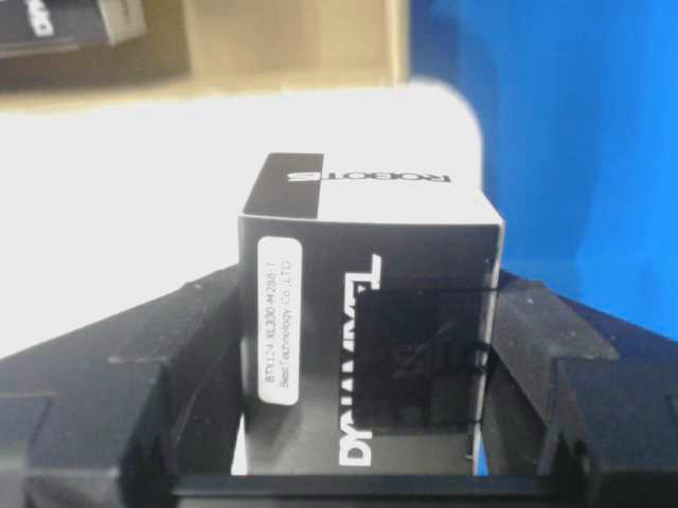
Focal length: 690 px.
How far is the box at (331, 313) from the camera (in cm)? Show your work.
Real size ~ 4.5 cm
Edge pixels: (244, 313), (492, 313)
Apparent size = 492 - 244 = 248 px
Depth = focal length * real size / apparent size = 690 * 4.5 / 248 = 12.5 cm
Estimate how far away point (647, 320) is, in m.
0.35
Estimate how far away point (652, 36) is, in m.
0.30
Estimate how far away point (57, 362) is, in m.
0.09
